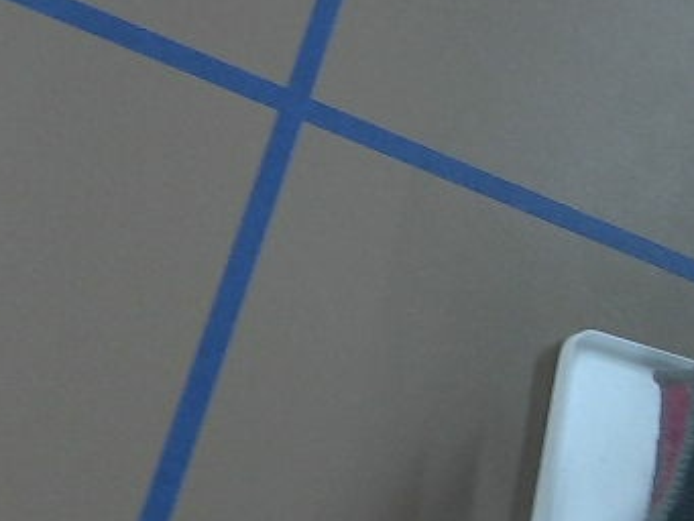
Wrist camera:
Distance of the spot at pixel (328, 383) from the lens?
342 mm.
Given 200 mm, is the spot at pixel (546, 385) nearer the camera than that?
No.
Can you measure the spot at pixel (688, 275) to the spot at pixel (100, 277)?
246 mm.
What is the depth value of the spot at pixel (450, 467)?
351 mm.
